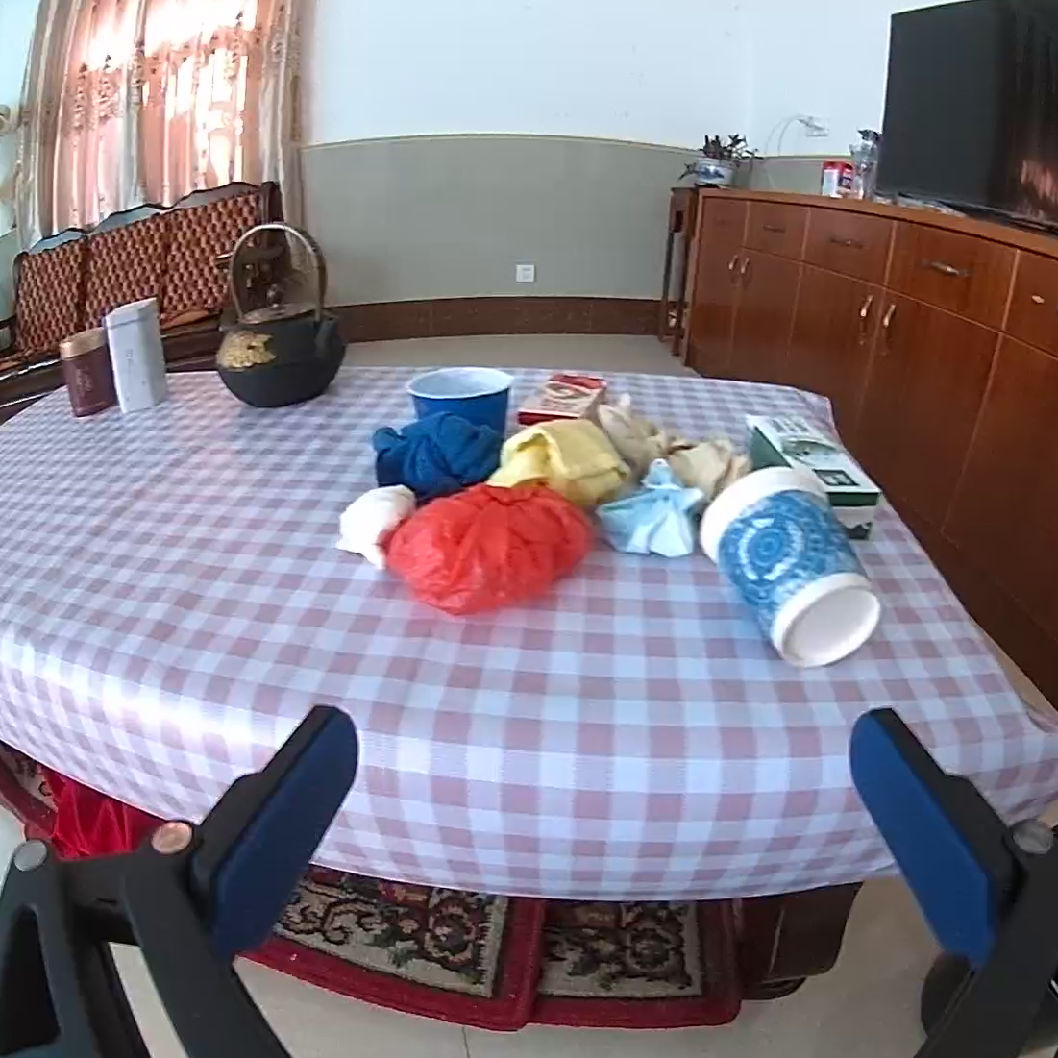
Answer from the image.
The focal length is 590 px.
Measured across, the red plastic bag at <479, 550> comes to 2.4 inches.
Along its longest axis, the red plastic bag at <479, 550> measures 4.1 inches.
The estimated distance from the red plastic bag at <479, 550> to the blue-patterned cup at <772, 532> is 5.4 inches.
